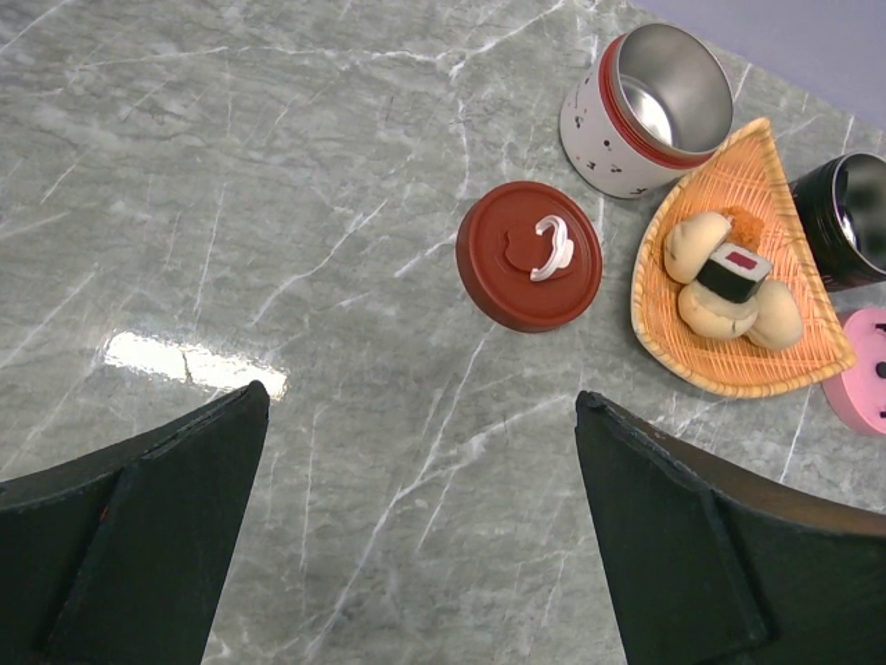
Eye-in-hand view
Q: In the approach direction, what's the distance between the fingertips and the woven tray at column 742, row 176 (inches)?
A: 12.7 in
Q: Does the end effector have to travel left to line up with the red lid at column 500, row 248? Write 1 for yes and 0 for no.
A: 0
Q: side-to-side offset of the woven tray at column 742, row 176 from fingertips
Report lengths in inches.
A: right by 10.3 in
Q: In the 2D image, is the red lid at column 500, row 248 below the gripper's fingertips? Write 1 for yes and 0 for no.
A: 0
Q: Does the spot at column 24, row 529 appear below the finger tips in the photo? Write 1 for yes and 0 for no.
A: 1
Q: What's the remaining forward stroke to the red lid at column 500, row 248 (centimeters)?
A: 22.1 cm
